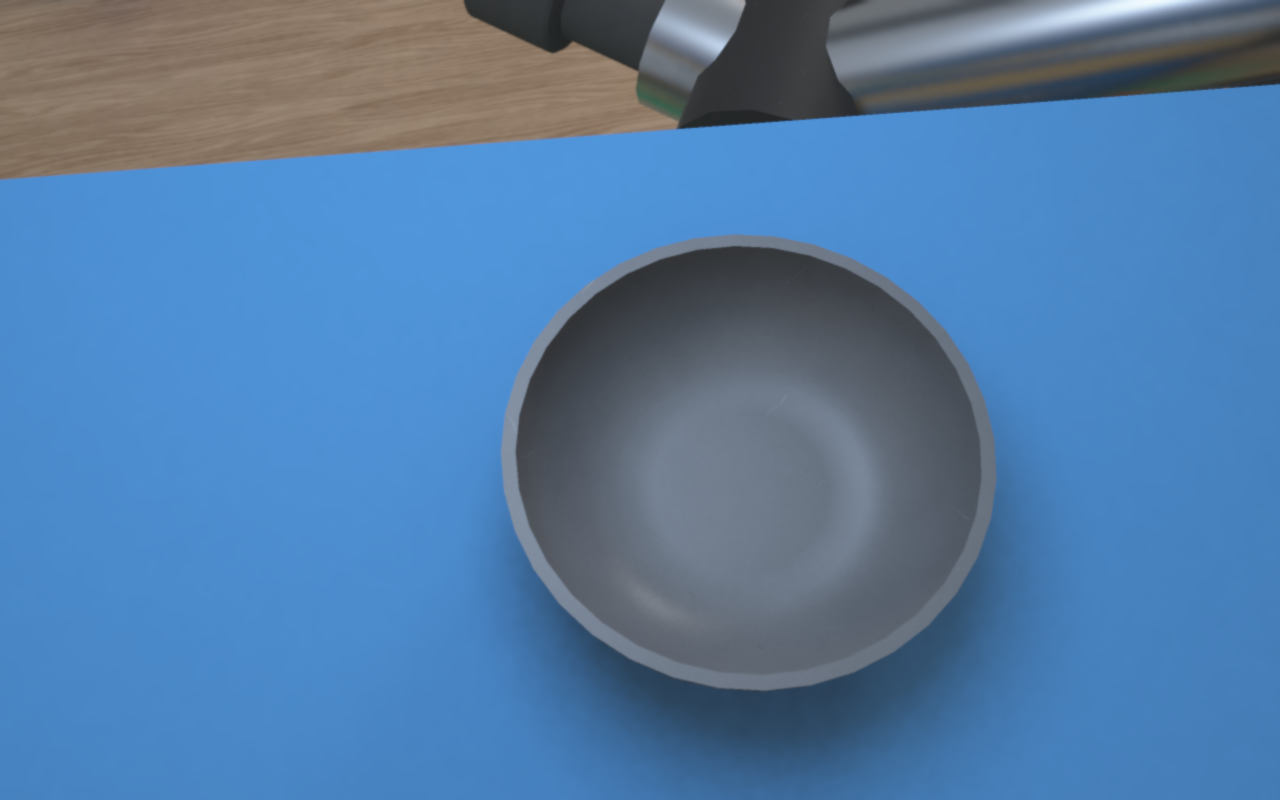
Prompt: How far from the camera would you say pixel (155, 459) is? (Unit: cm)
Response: 32.0

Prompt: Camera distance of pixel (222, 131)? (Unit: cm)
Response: 183.7

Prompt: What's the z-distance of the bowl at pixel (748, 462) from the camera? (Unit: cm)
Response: 31.6

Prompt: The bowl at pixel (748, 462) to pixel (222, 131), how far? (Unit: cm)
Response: 166.4

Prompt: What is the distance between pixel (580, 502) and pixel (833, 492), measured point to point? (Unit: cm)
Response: 5.6

